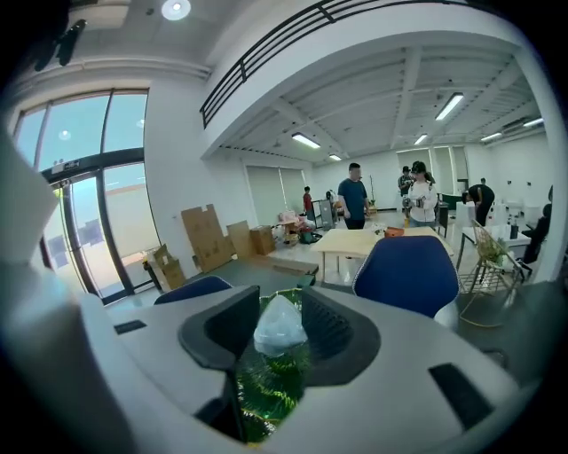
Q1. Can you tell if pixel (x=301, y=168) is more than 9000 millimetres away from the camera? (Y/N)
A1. N

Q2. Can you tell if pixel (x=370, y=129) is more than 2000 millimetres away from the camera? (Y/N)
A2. Y

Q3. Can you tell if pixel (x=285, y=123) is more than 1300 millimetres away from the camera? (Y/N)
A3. Y

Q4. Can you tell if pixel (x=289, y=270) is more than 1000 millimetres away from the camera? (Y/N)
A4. Y

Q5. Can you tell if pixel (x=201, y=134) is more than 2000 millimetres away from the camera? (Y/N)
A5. Y

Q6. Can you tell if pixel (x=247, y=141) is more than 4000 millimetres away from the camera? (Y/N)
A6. N

